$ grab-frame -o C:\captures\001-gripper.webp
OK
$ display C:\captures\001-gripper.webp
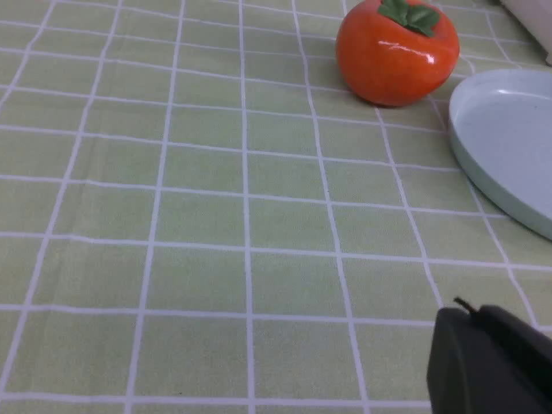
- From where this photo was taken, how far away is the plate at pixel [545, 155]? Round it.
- The plate at pixel [545, 155] sits 0.36 m from the camera.
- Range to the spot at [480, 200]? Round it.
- The distance from the camera to the spot at [480, 200] comes out to 0.32 m.
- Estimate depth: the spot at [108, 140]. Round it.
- In this image, the depth of the spot at [108, 140] is roughly 0.29 m.
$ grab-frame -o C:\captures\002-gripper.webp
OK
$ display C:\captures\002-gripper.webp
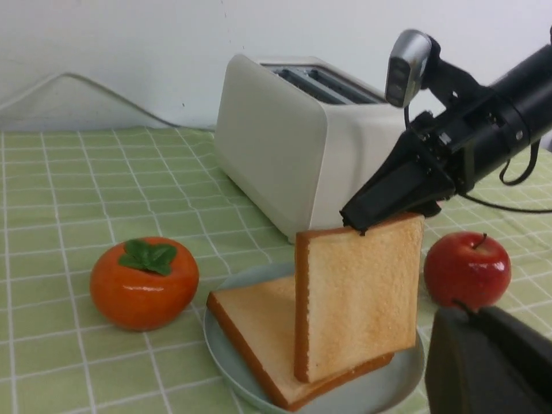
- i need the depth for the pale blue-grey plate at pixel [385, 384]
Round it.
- The picture puts the pale blue-grey plate at pixel [385, 384] at a depth of 0.42 m.
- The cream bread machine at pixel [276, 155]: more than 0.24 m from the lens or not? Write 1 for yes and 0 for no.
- 1
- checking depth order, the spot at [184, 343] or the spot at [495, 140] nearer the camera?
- Between the spot at [184, 343] and the spot at [495, 140], the lens is nearest to the spot at [495, 140].
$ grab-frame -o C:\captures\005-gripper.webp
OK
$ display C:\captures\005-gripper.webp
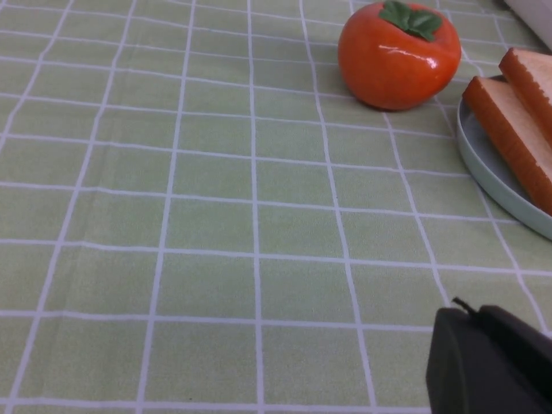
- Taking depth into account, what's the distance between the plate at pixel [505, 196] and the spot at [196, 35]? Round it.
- The vector from the plate at pixel [505, 196] to the spot at [196, 35] has a length of 0.25 m.
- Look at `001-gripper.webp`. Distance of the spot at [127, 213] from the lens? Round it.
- The spot at [127, 213] lies at roughly 0.26 m from the camera.
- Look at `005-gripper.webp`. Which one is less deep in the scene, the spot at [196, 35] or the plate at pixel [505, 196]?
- Between the plate at pixel [505, 196] and the spot at [196, 35], the nearer to the camera turns out to be the plate at pixel [505, 196].
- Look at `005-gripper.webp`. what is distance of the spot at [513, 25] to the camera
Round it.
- Relative to the camera, the spot at [513, 25] sits at a depth of 0.52 m.
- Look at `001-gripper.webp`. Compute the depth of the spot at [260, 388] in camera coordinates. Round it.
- The spot at [260, 388] sits 0.21 m from the camera.
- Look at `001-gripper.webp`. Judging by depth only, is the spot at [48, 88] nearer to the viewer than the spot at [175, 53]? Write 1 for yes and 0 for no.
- 1
